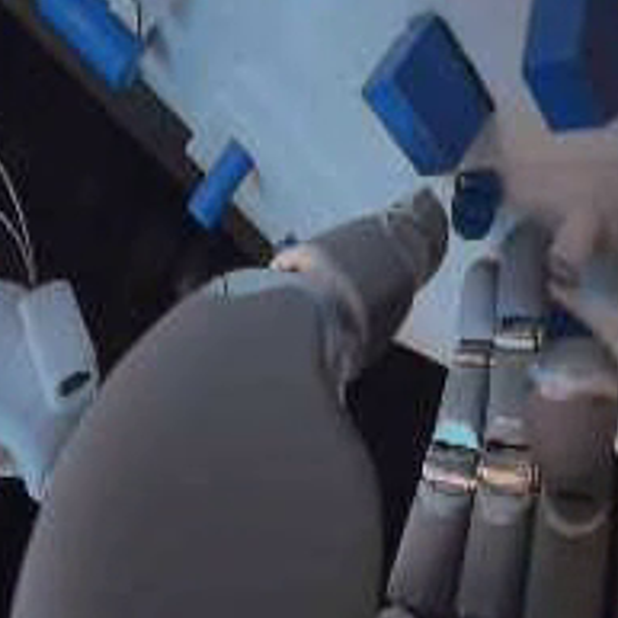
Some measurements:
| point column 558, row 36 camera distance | 4 cm |
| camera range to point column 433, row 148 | 8 cm |
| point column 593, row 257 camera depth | 9 cm |
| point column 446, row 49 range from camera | 7 cm |
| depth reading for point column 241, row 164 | 20 cm |
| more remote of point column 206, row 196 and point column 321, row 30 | point column 206, row 196 |
